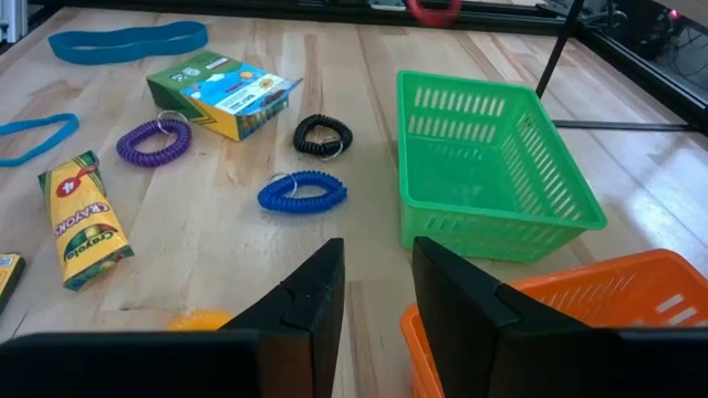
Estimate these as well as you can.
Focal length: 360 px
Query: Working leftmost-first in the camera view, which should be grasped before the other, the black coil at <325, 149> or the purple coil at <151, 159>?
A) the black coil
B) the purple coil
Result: B)
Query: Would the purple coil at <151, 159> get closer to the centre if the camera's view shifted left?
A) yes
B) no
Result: A)
